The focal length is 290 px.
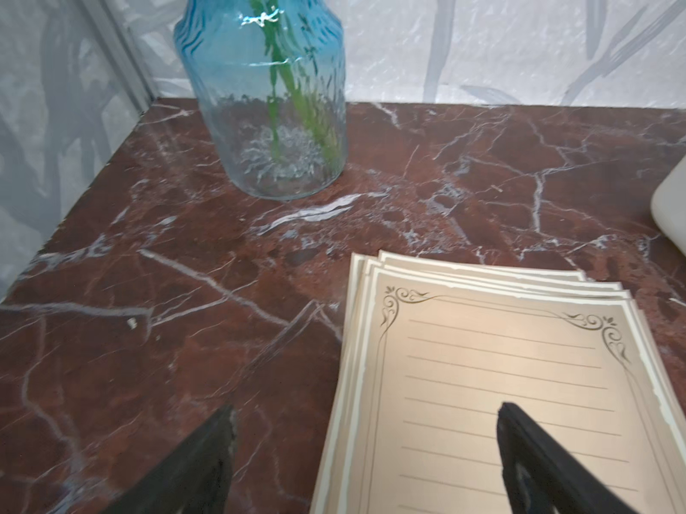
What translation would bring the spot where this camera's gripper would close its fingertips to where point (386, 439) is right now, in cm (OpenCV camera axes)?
(1.7, 4.5, 6.5)

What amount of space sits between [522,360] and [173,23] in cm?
48.2

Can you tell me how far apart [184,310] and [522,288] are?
0.818ft

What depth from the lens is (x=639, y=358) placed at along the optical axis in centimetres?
17.3

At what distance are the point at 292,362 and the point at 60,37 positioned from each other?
391 mm

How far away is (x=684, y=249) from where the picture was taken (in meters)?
0.214

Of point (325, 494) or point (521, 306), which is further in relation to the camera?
point (521, 306)

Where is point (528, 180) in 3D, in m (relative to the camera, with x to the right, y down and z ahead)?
(0.191, -0.074, 0.281)

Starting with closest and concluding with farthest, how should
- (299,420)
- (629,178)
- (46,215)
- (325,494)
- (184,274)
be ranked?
(325,494) < (299,420) < (184,274) < (629,178) < (46,215)

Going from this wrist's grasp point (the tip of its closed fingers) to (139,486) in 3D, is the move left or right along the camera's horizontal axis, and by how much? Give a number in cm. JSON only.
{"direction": "left", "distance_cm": 5.3}

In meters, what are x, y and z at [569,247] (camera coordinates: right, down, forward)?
(0.195, -0.008, 0.232)

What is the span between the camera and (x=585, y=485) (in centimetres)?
5.8

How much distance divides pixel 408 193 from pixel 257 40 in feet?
0.536

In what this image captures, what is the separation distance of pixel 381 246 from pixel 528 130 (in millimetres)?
254

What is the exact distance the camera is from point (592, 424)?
0.516 feet

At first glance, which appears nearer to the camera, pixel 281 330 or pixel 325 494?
pixel 325 494

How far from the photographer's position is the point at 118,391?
18.5 centimetres

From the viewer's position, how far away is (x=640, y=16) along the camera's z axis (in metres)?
0.321

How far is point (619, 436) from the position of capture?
0.501 ft

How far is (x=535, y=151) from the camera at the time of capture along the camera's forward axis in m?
0.308

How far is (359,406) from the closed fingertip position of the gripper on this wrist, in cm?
8.2

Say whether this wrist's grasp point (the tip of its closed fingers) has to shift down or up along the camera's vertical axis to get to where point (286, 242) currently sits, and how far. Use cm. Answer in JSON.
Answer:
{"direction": "up", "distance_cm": 6.2}

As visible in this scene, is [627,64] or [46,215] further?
[627,64]

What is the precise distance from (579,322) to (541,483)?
173 millimetres

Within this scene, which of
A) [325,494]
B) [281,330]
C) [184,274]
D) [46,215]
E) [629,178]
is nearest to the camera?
[325,494]

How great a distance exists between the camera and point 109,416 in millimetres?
177

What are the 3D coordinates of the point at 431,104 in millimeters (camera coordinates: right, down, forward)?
(117, -187, 367)
